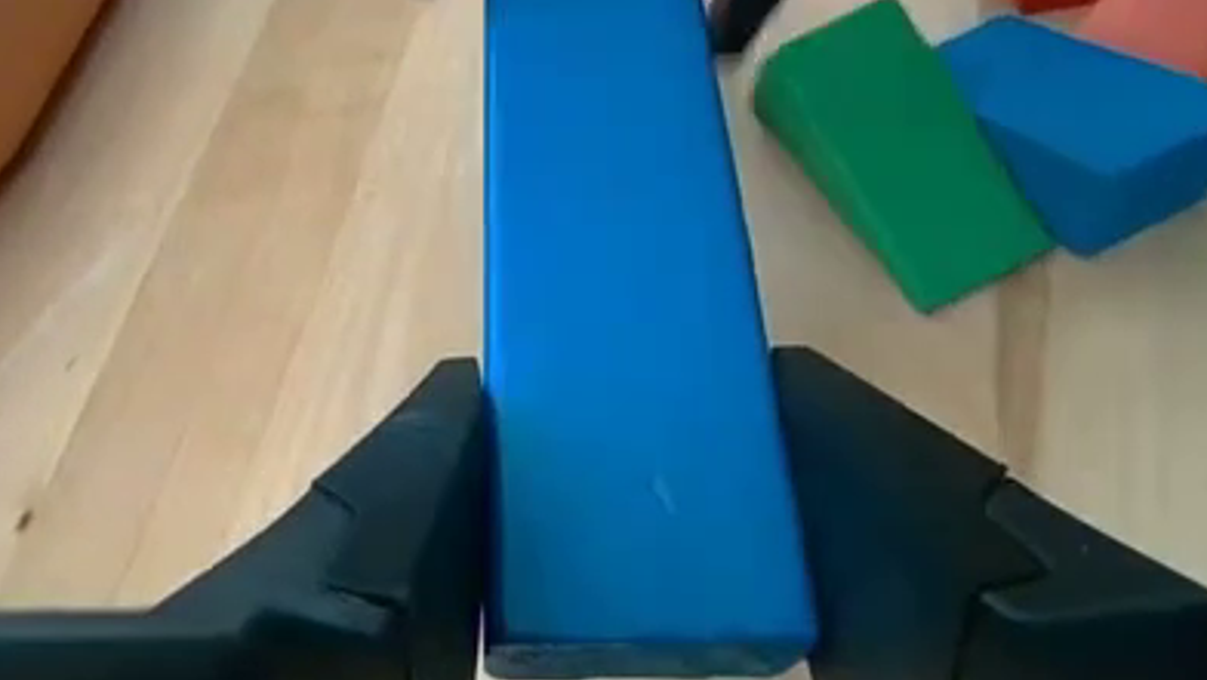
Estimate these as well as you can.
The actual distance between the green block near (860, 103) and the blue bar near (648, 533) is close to 0.136 m.
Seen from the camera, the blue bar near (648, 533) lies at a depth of 0.089 m.
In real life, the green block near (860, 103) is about 0.060 m long.
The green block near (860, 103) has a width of 0.033 m.
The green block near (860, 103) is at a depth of 0.200 m.
